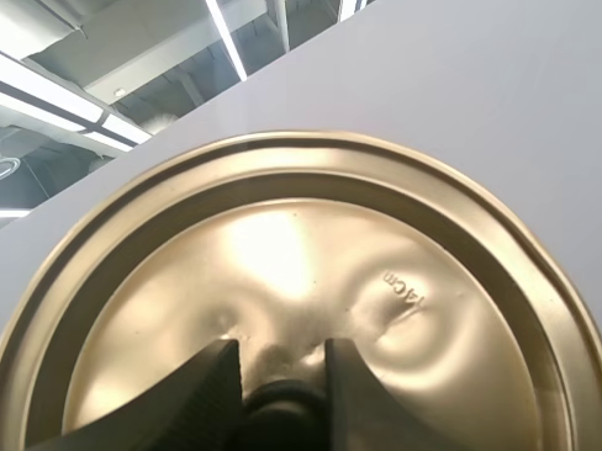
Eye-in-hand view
- Checking: how far is the gold lid @ column 302, row 269 from my camera right now (centimeters)? Answer in JSON.
- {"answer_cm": 14.3}
- Checking: how far is the spot at pixel column 297, row 109 from my camera right now (centimeters)? Answer in JSON.
- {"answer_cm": 36.0}
- Checking: how far is the spot at pixel column 527, row 192 from my camera right now (centimeters)? Answer in JSON.
- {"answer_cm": 31.3}
- Checking: how far is the spot at pixel column 27, row 17 from my camera right now (centimeters)? Answer in JSON.
- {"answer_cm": 202.2}
- Checking: how far is the spot at pixel column 476, row 418 from my camera right now (centimeters)? Answer in JSON.
- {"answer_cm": 12.8}
- Checking: how far is the spot at pixel column 279, row 22 from my camera right now (centimeters)? Answer in JSON.
- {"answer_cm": 274.1}
